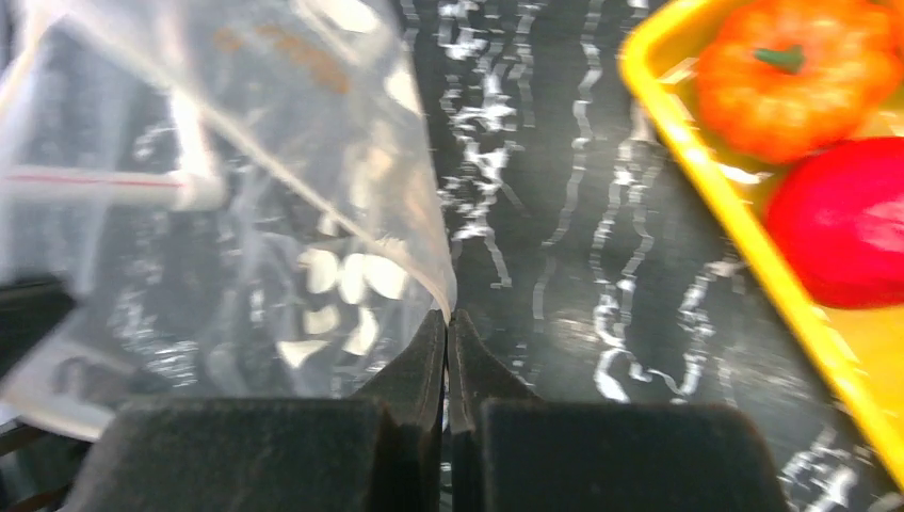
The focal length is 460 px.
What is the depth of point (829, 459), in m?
0.266
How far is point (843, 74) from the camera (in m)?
0.205
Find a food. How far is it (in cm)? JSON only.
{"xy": [836, 207], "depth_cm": 19.8}
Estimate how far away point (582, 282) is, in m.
0.310
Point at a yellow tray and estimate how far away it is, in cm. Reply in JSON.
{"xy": [852, 340], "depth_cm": 25.4}
